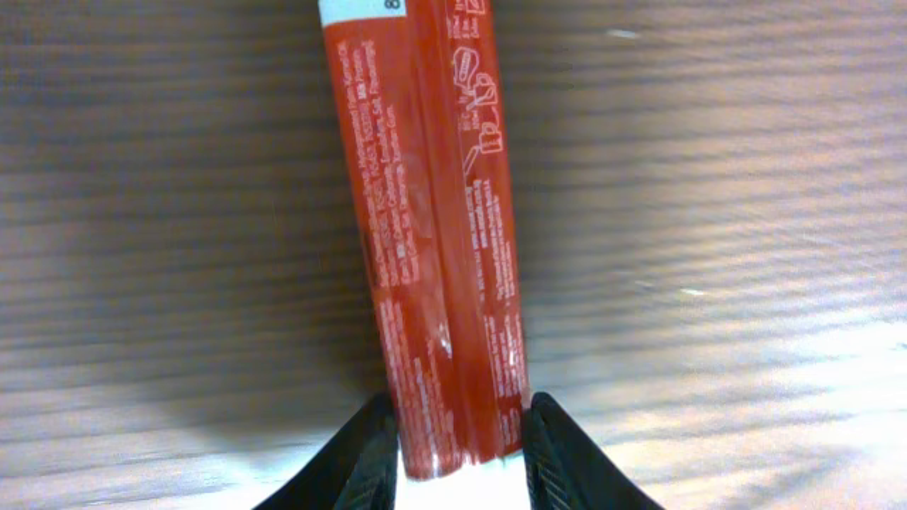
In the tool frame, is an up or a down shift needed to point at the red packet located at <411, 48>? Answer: up
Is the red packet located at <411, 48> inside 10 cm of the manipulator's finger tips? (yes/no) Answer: yes
